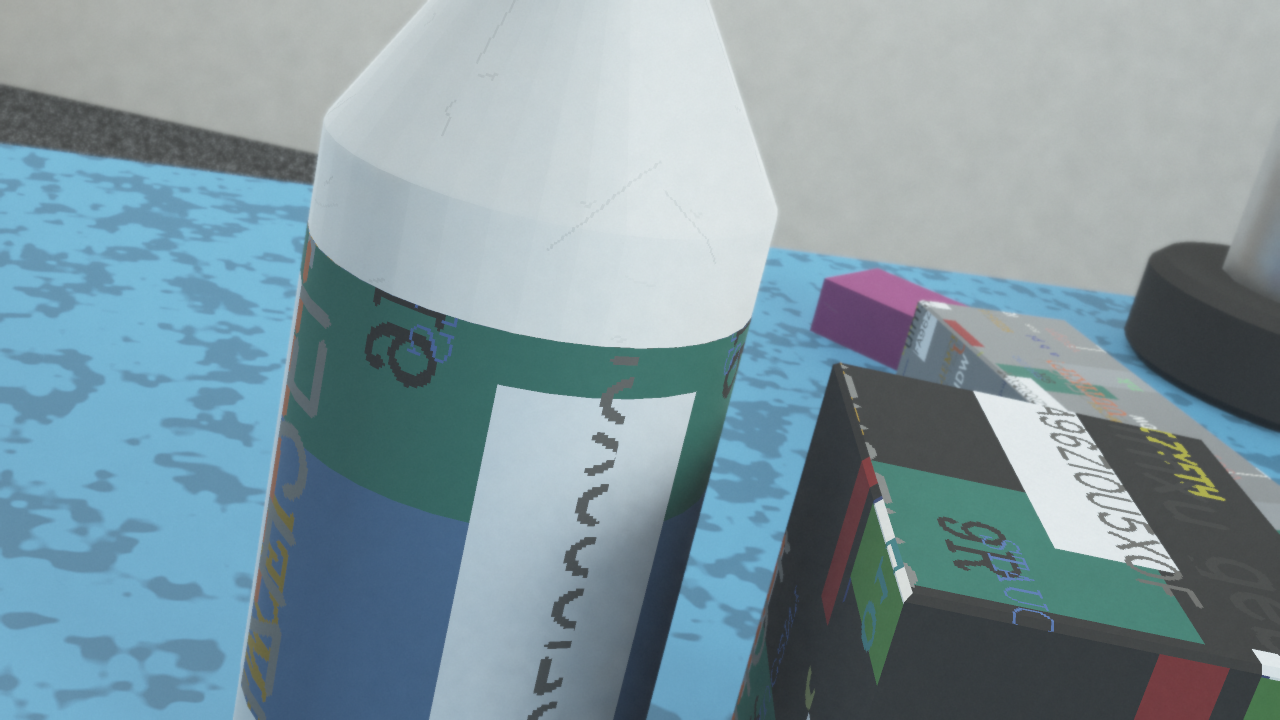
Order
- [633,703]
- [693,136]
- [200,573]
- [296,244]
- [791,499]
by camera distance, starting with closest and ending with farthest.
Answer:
1. [693,136]
2. [633,703]
3. [200,573]
4. [791,499]
5. [296,244]

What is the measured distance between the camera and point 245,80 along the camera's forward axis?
3144 mm

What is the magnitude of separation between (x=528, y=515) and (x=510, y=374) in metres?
0.019

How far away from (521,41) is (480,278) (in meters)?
0.028

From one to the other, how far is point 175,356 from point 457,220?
0.201 metres

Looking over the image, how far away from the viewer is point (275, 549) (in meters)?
0.206

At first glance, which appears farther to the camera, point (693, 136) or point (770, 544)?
point (770, 544)

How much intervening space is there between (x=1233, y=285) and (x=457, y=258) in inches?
15.70

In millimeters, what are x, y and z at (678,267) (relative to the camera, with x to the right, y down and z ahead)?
(5, -11, 182)

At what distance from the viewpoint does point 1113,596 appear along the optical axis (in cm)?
16.9

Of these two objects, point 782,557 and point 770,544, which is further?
point 770,544

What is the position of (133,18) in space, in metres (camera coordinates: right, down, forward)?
(-1.025, -0.691, 3.106)

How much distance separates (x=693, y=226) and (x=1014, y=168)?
310.2cm

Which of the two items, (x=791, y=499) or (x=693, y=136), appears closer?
(x=693, y=136)

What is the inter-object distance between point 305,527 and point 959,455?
85 millimetres

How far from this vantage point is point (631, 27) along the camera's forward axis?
18.1cm

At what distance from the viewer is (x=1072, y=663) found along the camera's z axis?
161mm

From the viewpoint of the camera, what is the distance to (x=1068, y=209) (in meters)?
3.191

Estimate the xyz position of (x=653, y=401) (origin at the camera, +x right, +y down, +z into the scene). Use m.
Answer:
(0.002, 0.005, 0.188)

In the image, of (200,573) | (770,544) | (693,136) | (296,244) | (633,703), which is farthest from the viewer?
(296,244)

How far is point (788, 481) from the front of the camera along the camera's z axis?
368 mm

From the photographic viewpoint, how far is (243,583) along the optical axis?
0.273 meters

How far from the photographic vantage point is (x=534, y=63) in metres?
0.178
